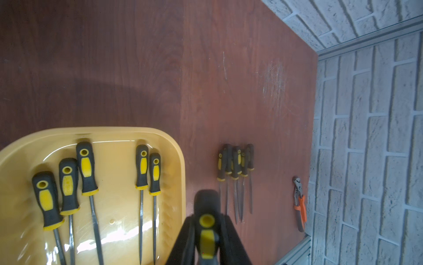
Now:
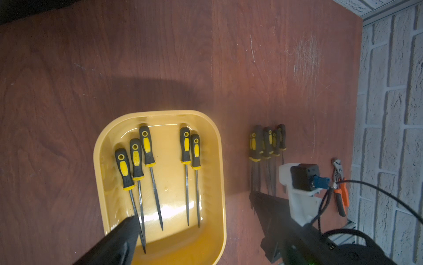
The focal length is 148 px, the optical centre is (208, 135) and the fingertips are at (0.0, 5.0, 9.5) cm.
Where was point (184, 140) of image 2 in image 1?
[141, 160]
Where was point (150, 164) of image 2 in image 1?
[90, 192]
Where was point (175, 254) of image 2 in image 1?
out of view
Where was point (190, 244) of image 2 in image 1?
out of view
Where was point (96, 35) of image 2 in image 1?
[18, 16]
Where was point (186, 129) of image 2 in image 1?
[144, 147]
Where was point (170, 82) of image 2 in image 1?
[128, 89]
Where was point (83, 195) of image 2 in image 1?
out of view
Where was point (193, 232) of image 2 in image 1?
out of view
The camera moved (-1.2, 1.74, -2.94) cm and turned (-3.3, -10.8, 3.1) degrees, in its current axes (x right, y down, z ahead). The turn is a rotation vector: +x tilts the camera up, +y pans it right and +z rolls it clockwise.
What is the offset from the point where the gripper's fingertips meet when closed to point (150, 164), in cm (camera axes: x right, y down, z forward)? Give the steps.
Same point in image 1: (90, 192)
Lens distortion: small
With the camera's turn undone = (90, 192) rotated by (3.3, 10.8, -3.1) degrees = (134, 181)
Parallax in y = 181 - 164 = 17 px
Pixels from centre = 181 - 135 = 46 px
Depth = (focal length * move down - pixels from centre * move ahead) / parallax = (148 * 1.74 - 46 * (-2.94)) / 17 = (257.52 - (-135.24)) / 17 = 392.76 / 17 = 23.1 cm
Right of the camera ≈ -9.0 cm
Down from the camera ≈ 4.3 cm
From the fingertips = (right, down, depth) - fingertips = (-9.0, 4.3, 23.1) - (0.0, 5.0, 9.5) = (-9.0, -0.7, 13.6) cm
Would closing now pinch that exact spot? no
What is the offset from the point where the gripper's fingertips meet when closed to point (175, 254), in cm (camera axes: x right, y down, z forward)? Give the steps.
Same point in image 1: out of view, so can't triangulate
Depth ≈ 26.0 cm
Right of the camera ≈ -5.9 cm
Down from the camera ≈ 19.6 cm
From the fingertips = (right, down, depth) - fingertips = (-5.9, 19.6, 26.0) - (0.0, 5.0, 9.5) = (-5.9, 14.6, 16.5) cm
Would closing now pinch that exact spot? no
